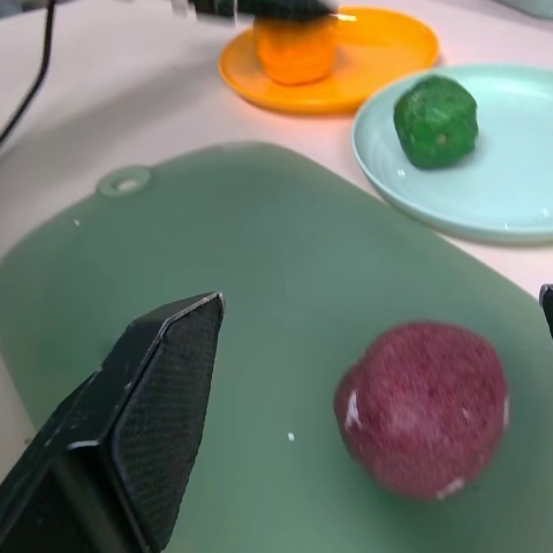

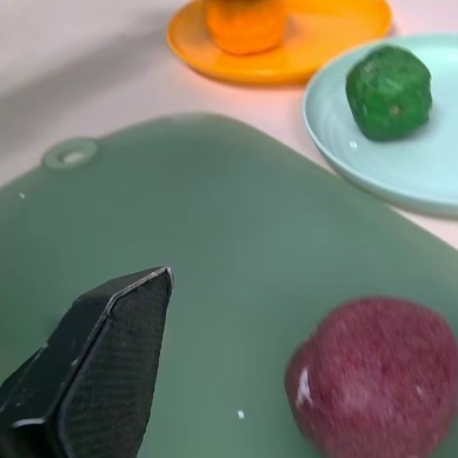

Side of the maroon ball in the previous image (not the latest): right.
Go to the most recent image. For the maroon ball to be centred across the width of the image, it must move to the left.
